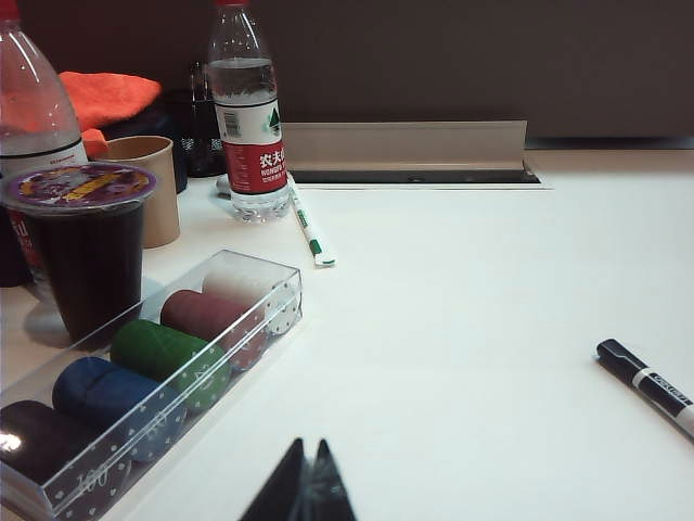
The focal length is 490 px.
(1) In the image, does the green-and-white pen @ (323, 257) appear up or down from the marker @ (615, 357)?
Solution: Up
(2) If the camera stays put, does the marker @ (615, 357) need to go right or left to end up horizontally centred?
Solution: Left
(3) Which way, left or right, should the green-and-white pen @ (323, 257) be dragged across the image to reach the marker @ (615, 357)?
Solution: Right
